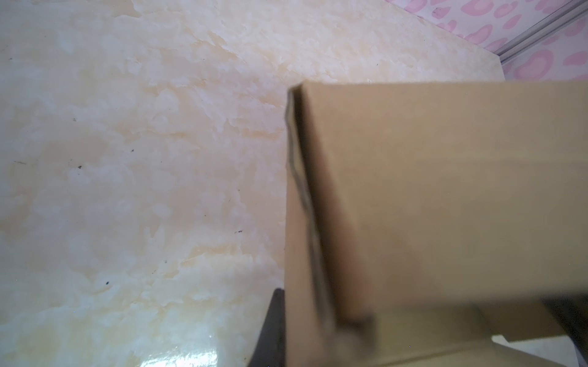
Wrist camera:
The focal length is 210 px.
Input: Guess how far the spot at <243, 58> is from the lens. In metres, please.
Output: 0.299 m
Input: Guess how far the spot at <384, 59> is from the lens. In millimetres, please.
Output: 406 mm
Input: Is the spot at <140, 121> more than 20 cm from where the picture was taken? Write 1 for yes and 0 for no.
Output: 1
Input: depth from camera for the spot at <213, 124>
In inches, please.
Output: 10.3 in
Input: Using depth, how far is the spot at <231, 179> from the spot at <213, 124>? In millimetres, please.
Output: 70 mm
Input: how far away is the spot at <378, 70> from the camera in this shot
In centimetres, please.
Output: 39.3 cm
